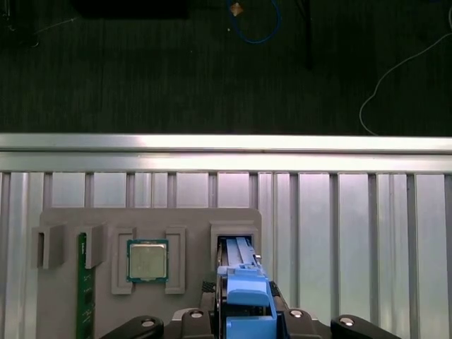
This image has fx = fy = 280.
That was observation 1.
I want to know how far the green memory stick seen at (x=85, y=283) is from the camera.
approximately 240 millimeters
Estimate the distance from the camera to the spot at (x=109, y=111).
approximately 1076 millimeters
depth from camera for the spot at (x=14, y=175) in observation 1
approximately 264 millimeters
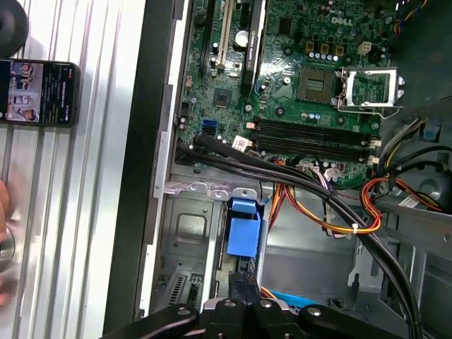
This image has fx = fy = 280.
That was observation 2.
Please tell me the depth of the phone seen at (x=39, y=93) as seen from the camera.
approximately 339 millimeters
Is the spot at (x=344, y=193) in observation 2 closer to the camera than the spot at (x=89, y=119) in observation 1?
yes
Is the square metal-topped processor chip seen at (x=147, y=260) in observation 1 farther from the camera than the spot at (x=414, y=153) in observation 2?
no
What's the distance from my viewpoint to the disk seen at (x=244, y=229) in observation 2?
approximately 198 millimeters
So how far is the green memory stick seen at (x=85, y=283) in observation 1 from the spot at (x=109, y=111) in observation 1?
approximately 960 millimeters
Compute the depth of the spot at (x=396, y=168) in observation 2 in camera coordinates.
approximately 336 millimeters
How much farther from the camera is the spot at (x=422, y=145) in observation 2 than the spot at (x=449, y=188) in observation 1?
70 millimeters
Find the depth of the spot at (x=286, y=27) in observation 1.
approximately 1117 millimeters
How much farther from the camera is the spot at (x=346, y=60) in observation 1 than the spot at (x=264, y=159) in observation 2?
787 millimeters
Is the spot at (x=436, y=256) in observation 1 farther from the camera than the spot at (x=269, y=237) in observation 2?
no
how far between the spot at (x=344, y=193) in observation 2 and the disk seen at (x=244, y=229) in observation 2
approximately 198 millimeters
